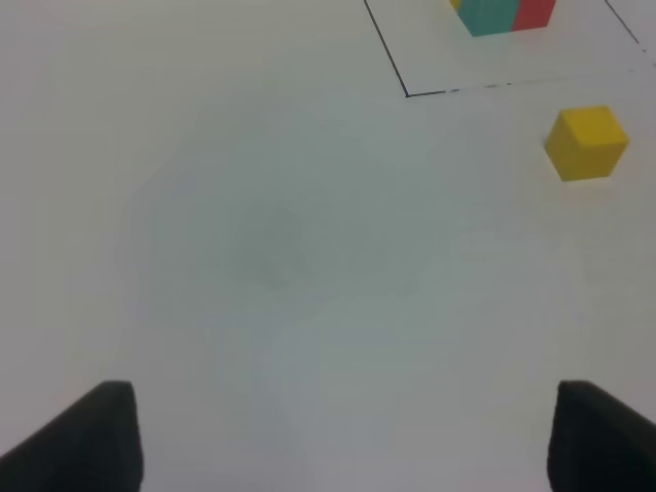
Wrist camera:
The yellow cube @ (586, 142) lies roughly 0.40 m from the fingertips.
